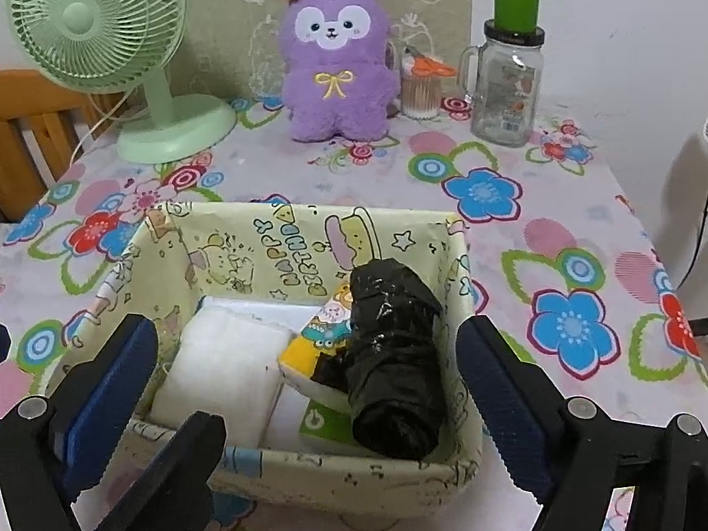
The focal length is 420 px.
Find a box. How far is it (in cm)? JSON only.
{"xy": [454, 481], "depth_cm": 12.5}
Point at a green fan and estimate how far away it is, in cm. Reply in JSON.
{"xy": [104, 11], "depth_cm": 35.3}
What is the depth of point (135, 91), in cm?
66.6
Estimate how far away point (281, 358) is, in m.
0.218
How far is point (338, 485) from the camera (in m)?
0.134
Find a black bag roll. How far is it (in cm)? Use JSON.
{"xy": [395, 354], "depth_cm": 18.2}
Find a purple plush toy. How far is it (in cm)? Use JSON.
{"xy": [337, 59], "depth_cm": 46.4}
